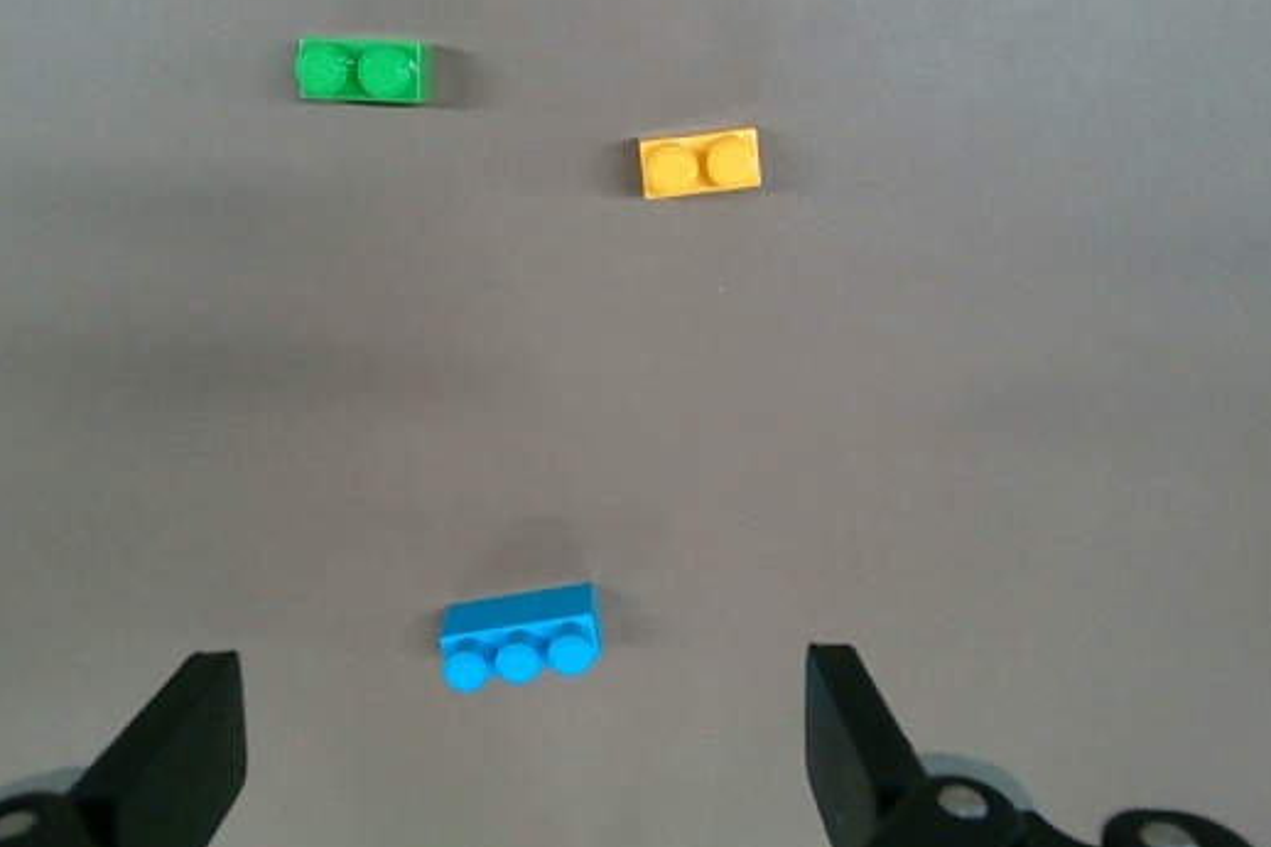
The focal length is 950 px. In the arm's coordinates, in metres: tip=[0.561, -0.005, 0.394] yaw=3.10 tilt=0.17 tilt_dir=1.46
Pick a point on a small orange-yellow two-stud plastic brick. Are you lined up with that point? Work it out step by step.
Small orange-yellow two-stud plastic brick: pixel (720, 160)
Spot straight below the gripper: (578, 235)
Gap right in the picture: about 0.075 m
Gap up in the picture: about 0.047 m
Picture right, in the arm's axes = (cos(yaw), sin(yaw)) = (cos(3.10), sin(3.10)) = (-0.999, 0.042)
Picture up, in the arm's axes = (-sin(yaw), cos(yaw)) = (-0.042, -0.999)
Move = gap right * picture right + gap up * picture up = 0.075 * (-0.999, 0.042) + 0.047 * (-0.042, -0.999) = (-0.077, -0.044) m
Target = tip + move = (0.561, -0.005) + (-0.077, -0.044) = (0.484, -0.049) m
Length of the move = sqrt((-0.077)^2 + (-0.044)^2) = 0.089 m
Lined up (within 0.02 m)? 0.089 >= 0.02, so no
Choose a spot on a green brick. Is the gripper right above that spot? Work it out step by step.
Green brick: pixel (339, 72)
Spot straight below the gripper: (578, 235)
Gap right in the picture: about -0.118 m
Gap up in the picture: about 0.095 m
Picture right, in the arm's axes = (cos(yaw), sin(yaw)) = (cos(3.10), sin(3.10)) = (-0.999, 0.042)
Picture up, in the arm's axes = (-sin(yaw), cos(yaw)) = (-0.042, -0.999)
Move = gap right * picture right + gap up * picture up = -0.118 * (-0.999, 0.042) + 0.095 * (-0.042, -0.999) = (0.114, -0.100) m
Target = tip + move = (0.561, -0.005) + (0.114, -0.100) = (0.675, -0.105) m
Length of the move = sqrt(0.114^2 + (-0.100)^2) = 0.152 m
Lined up (within 0.02 m)? 0.152 >= 0.02, so no
